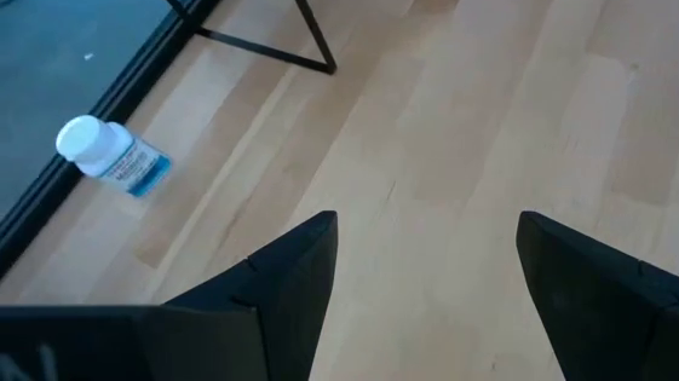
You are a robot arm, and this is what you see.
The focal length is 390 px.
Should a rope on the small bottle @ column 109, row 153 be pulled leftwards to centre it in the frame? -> no
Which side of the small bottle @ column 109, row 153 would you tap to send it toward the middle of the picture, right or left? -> left
